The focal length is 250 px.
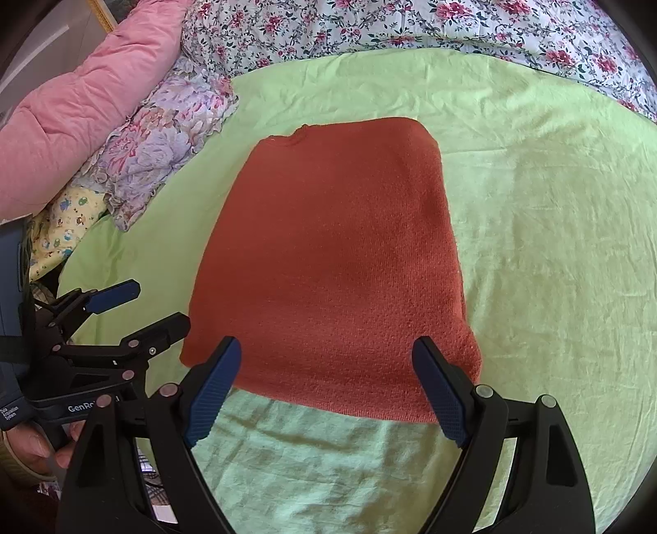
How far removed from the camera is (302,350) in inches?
6.46

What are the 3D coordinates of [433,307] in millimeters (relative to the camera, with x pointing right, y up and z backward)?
(66, -21, -147)

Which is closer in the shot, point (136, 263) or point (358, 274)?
point (358, 274)

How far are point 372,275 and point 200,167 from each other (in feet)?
1.480

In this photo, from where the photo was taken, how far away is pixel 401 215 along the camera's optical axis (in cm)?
17.9

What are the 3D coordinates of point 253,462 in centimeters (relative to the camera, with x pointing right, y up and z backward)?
(-5.9, -15.1, -15.9)

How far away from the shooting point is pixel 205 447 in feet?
0.567

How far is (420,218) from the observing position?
17.3 centimetres

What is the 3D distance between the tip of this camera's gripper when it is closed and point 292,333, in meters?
0.047

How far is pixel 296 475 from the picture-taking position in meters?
0.147

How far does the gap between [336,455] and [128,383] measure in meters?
0.142

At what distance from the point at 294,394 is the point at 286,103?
19.12 inches

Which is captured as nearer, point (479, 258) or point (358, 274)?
point (358, 274)

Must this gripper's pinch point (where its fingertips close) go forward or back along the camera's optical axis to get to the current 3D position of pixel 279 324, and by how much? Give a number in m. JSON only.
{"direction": "forward", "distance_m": 0.045}

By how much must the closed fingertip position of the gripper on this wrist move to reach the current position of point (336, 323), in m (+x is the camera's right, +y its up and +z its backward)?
(0.005, 0.005, -0.035)

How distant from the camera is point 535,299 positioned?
0.489 ft

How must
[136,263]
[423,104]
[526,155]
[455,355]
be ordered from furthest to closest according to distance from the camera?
1. [136,263]
2. [423,104]
3. [526,155]
4. [455,355]

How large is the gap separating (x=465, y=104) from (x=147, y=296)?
53.7 cm

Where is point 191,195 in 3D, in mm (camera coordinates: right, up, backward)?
(-237, 138, -390)

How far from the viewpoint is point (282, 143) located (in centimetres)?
31.7

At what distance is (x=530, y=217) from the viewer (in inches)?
7.24

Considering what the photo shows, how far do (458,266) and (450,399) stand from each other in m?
0.109

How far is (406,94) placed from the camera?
30.8 cm

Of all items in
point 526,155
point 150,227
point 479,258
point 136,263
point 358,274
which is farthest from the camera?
point 150,227

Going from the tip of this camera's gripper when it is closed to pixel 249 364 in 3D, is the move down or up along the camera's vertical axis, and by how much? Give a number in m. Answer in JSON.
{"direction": "down", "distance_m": 0.029}

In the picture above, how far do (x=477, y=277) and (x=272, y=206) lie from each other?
0.630ft

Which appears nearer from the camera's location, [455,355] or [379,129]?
[455,355]
